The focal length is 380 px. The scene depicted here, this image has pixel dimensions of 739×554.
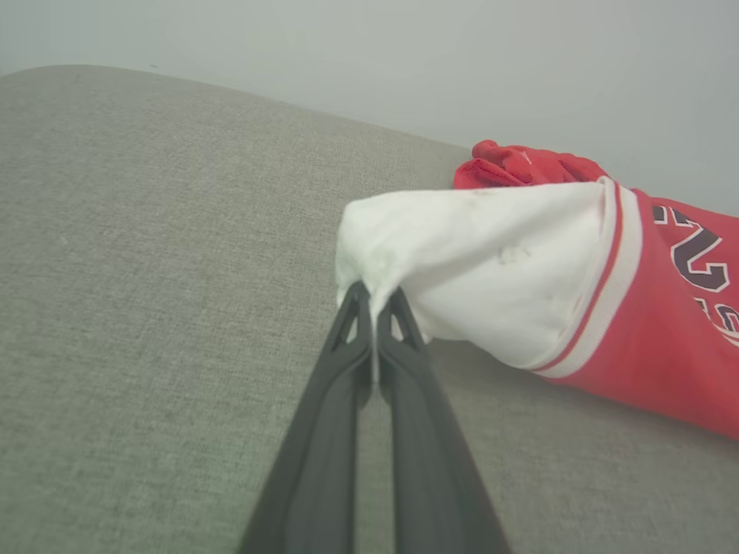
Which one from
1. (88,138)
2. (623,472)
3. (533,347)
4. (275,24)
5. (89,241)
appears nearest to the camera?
(533,347)

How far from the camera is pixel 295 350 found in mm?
166

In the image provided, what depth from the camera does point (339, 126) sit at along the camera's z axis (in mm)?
354

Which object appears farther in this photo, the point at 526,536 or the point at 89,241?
the point at 89,241

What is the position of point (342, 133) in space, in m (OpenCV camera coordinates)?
(-0.024, -0.130, 0.339)

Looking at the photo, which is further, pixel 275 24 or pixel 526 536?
pixel 275 24

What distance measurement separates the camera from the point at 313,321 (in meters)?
0.178

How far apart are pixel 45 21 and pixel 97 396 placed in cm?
63.5

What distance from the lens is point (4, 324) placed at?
152 mm

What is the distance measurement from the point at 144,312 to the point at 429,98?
48.2 cm

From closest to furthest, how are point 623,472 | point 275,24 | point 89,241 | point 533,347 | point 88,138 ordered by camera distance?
1. point 533,347
2. point 623,472
3. point 89,241
4. point 88,138
5. point 275,24

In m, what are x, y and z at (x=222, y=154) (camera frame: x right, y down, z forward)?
(-0.103, -0.086, 0.266)

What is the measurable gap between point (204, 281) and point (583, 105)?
22.14 inches

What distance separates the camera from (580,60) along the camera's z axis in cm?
47.2

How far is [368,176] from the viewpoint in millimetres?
283

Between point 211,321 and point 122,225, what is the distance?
3.17 inches

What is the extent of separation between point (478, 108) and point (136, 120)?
0.430 metres

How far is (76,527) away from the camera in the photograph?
11.6cm

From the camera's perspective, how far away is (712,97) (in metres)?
0.484

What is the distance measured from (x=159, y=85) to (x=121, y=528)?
1.190 feet

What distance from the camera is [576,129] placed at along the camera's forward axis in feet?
1.752

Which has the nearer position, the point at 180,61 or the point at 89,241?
the point at 89,241

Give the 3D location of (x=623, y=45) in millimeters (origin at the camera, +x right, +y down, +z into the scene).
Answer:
(333, -305, 454)
